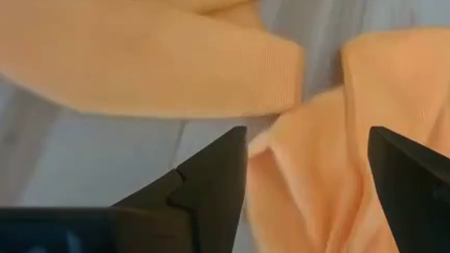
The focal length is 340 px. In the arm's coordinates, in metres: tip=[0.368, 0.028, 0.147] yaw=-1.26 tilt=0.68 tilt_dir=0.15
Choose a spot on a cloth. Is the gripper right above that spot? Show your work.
Cloth: at (320, 226)
Where the gripper would land: (264, 168)
Offset right in the picture ~ 0.040 m
Offset up in the picture ~ -0.040 m
Picture right, in the arm's axes = (cos(yaw), sin(yaw)) = (cos(-1.26), sin(-1.26)) = (0.306, -0.952)
Picture up, in the arm's axes = (-sin(yaw), cos(yaw)) = (0.952, 0.306)
Move = offset right * picture right + offset up * picture up = 0.040 * (0.306, -0.952) + (-0.040) * (0.952, 0.306) = (-0.026, -0.050) m
Goal = tip + move = (0.368, 0.028) + (-0.026, -0.050) = (0.342, -0.022) m
Distance to move = sqrt((-0.026)**2 + (-0.050)**2) = 0.056 m
Lined up (within 0.02 m)? 0.056 >= 0.02, so no
